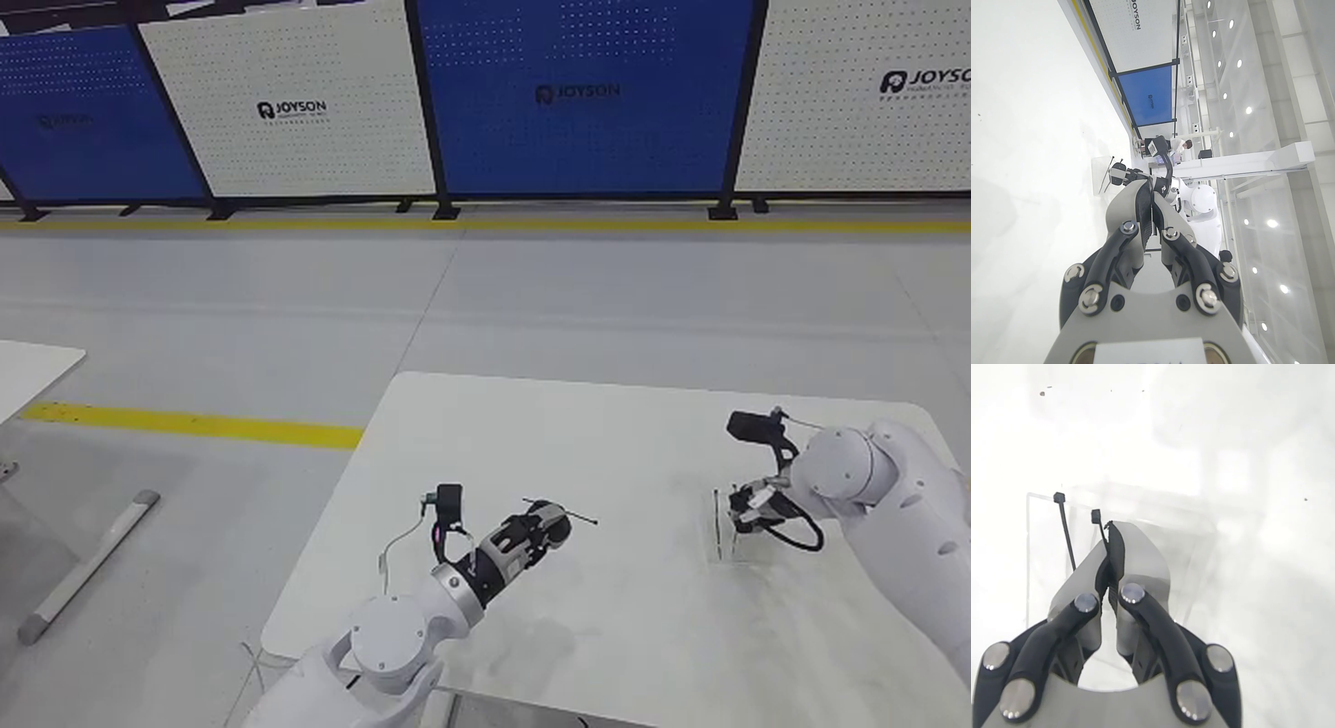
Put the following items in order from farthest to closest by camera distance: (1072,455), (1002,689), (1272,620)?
1. (1272,620)
2. (1072,455)
3. (1002,689)

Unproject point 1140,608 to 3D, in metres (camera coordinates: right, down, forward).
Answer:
(-0.004, 0.019, 0.069)

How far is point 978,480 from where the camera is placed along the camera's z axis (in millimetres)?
149

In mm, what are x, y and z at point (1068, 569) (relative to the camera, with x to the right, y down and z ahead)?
(-62, 17, 161)

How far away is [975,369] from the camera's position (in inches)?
4.80

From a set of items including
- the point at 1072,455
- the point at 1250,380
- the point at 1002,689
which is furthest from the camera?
the point at 1072,455

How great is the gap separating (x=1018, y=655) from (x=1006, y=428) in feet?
0.465

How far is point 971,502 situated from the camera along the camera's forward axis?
0.157 m

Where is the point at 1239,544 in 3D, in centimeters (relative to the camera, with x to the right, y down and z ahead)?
(4.8, -0.1, 14.1)

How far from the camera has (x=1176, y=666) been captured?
2.50 inches

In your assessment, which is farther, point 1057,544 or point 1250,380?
point 1057,544

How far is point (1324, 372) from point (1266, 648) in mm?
148

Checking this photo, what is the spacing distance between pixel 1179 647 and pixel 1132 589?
0.021 metres

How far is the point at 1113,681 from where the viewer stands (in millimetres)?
195

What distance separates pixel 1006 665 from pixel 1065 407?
5.15 inches

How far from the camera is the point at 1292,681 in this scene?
0.169 meters

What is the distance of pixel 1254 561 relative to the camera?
0.143 meters

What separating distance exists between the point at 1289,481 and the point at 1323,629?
9.1cm

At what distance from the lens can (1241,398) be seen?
0.111m

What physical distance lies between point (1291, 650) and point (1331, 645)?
20 millimetres

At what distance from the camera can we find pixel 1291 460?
0.120 m

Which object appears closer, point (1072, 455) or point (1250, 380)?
point (1250, 380)

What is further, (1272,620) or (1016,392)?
(1272,620)
